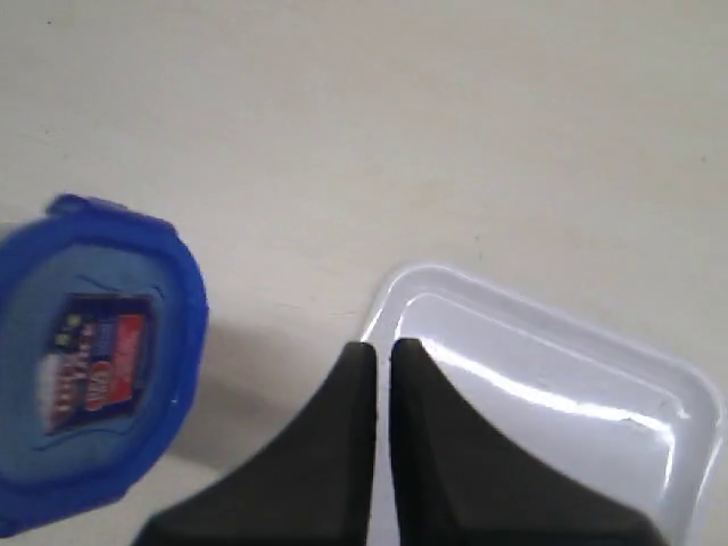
Operator: Between the surface at [643, 21] and the surface at [200, 419], which is at greater depth?
Robot: The surface at [643, 21].
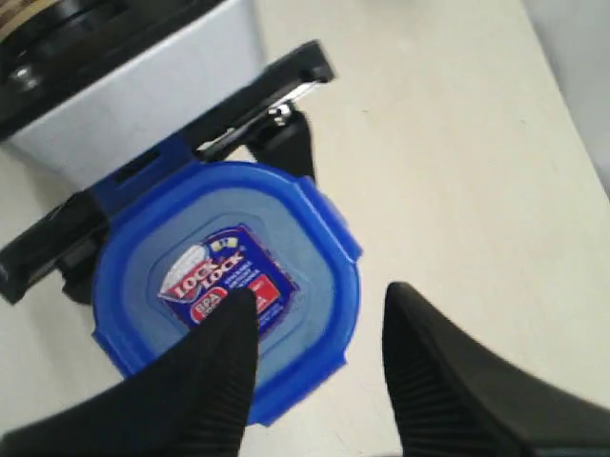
Operator: Between the surface at [83, 365] and the surface at [173, 415], which is at greater depth?
Robot: The surface at [83, 365].
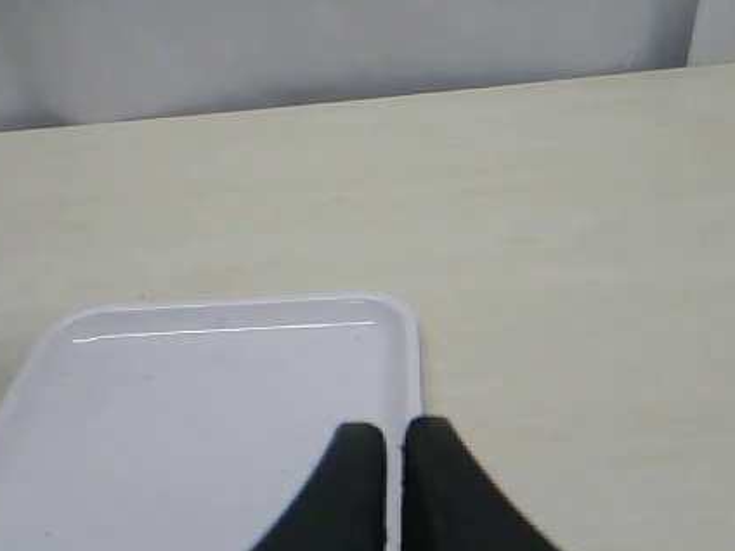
Operator: Between the surface at [113, 522] and the surface at [302, 324], which is at greater depth?
Robot: The surface at [302, 324].
